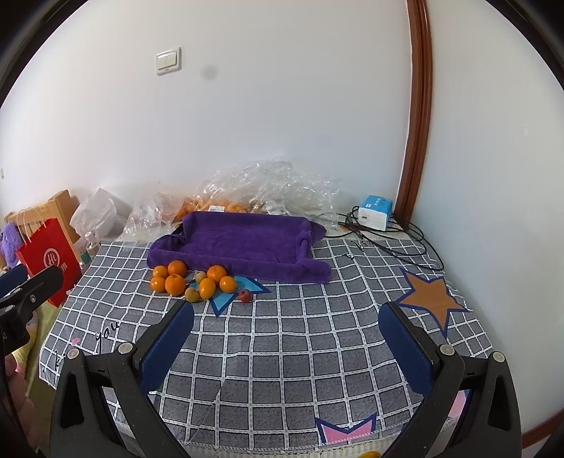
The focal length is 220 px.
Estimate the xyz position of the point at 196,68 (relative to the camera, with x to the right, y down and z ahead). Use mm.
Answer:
(-272, -520, 464)

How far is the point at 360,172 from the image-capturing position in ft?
2.229

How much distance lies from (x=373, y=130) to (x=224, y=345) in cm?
70.7

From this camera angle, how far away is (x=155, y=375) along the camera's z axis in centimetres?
6.2

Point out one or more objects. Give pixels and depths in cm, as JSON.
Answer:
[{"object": "purple towel", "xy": [243, 242], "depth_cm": 52.2}, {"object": "white-blue box", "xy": [375, 208], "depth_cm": 59.7}, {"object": "grey checked tablecloth", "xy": [282, 352], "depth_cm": 28.5}]

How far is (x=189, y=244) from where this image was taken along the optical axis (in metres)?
0.507

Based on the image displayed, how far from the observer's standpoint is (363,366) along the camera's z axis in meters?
0.263

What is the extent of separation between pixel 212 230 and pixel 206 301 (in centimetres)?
24.7

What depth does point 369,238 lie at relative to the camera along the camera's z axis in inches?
22.17

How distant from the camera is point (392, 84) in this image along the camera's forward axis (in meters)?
0.503

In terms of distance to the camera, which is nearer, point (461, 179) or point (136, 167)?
point (461, 179)

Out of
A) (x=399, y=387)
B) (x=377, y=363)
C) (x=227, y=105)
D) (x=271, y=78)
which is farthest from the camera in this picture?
(x=227, y=105)

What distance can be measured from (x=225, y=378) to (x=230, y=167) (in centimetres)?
59.3

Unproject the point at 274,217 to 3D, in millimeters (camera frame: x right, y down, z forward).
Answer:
(-32, -62, 578)

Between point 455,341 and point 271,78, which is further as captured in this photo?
point 271,78

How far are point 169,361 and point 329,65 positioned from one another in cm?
72.8

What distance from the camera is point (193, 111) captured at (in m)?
0.546

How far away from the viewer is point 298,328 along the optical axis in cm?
32.7
